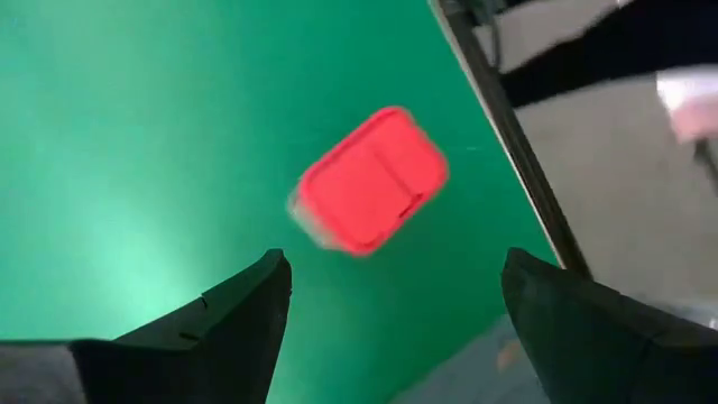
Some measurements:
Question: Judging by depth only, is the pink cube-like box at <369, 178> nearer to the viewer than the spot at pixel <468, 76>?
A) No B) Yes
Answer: B

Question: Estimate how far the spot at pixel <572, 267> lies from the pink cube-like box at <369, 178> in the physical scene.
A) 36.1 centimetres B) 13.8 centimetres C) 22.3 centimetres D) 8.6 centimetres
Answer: C

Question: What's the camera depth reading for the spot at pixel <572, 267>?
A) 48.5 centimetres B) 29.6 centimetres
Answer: B

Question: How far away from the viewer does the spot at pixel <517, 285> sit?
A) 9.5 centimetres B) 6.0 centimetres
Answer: A

